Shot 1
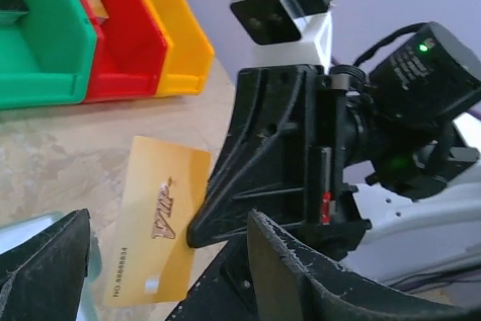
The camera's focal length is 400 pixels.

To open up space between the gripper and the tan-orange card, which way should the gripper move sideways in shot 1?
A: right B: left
A
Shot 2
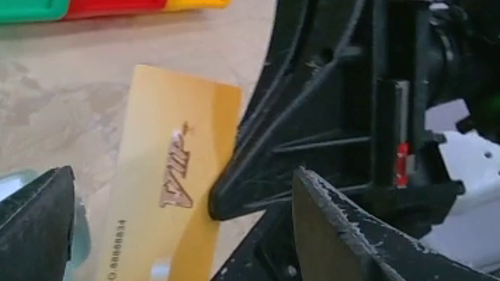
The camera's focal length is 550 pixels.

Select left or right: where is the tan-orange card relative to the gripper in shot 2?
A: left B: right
A
